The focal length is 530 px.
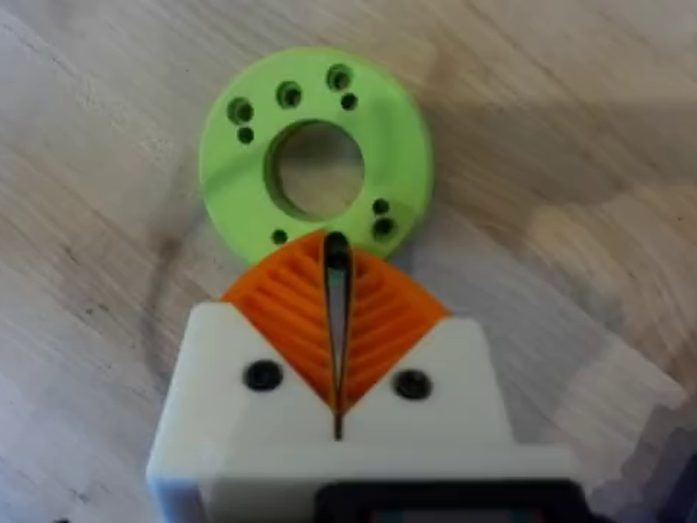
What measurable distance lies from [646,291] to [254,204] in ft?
0.543

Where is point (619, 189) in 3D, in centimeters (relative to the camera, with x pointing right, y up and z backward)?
(11.0, 2.9, -22.1)

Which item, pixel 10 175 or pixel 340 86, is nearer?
pixel 340 86

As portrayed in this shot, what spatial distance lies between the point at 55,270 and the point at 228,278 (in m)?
0.078

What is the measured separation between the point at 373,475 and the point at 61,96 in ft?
0.672

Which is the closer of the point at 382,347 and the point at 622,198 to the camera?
the point at 382,347

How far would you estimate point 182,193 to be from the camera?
0.737 feet

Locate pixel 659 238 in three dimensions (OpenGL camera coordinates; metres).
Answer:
(0.127, 0.009, -0.223)

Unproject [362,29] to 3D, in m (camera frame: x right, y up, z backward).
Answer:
(0.005, 0.094, -0.213)

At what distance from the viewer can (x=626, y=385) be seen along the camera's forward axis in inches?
9.16

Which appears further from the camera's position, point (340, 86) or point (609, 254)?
point (609, 254)

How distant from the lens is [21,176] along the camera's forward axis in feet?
0.739

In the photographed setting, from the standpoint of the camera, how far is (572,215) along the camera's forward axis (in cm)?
22.3

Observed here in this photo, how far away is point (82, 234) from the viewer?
22.8cm

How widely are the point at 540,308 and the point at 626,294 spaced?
0.035 meters

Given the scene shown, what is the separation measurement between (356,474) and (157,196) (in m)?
0.162

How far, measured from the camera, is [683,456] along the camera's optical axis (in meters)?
0.237

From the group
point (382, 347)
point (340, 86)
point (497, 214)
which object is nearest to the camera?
point (382, 347)

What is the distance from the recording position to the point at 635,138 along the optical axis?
0.217 metres

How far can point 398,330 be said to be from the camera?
16.9 cm

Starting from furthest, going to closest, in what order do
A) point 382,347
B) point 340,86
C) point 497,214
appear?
1. point 497,214
2. point 340,86
3. point 382,347

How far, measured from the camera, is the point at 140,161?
0.223 m
